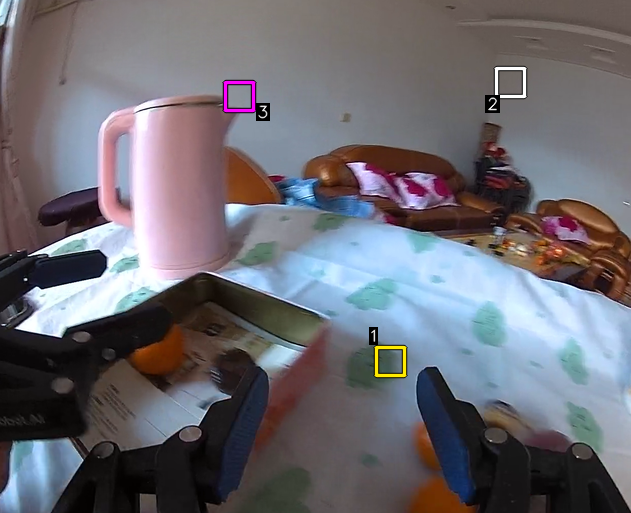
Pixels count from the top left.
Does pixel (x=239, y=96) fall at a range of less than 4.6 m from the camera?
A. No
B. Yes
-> B.
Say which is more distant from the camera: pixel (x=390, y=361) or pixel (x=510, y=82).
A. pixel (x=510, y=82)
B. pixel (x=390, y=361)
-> A.
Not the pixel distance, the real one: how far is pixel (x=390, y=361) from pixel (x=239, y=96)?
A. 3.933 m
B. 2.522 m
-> B.
